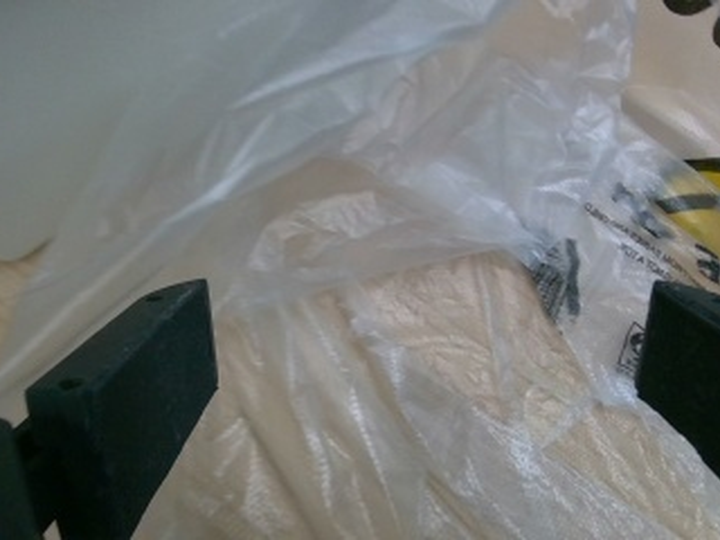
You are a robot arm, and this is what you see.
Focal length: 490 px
Taking depth into account, what's the distance between the spot at (700, 264) and the spot at (293, 156) (inches)? Return JSON.

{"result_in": 6.6}

What's the depth of the spot at (390, 244) in this frame (inches)? Return JSON.

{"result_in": 5.6}

Which is nearest the camera out of the spot at (293, 156) and the spot at (700, 264)? Return JSON.

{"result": "spot at (293, 156)"}

Between the spot at (226, 383) and the spot at (442, 37), which is nearer the lens? Return JSON.

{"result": "spot at (442, 37)"}

Which object, the spot at (381, 203) or the spot at (84, 147), has more distance to the camera? Return JSON.

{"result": "spot at (381, 203)"}

What's the length of the vector from the spot at (390, 244) to the spot at (381, 203) (inches)? Return JSON.

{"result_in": 0.5}

